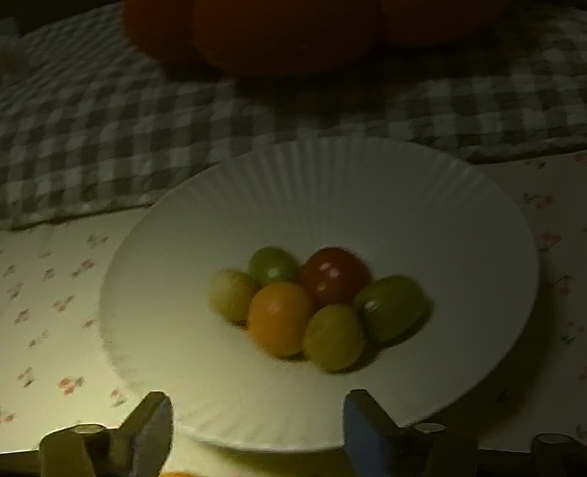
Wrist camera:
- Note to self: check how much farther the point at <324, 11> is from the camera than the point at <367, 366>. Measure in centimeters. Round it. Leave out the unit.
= 10
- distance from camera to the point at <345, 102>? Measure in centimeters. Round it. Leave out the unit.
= 38
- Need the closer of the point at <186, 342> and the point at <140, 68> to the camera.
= point at <186, 342>
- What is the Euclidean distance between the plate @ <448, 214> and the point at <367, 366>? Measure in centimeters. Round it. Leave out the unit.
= 10
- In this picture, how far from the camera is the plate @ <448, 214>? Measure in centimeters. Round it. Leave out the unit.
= 29
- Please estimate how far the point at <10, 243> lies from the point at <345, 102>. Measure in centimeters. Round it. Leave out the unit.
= 28
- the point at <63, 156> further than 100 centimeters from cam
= No
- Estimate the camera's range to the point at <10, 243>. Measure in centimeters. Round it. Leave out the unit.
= 41
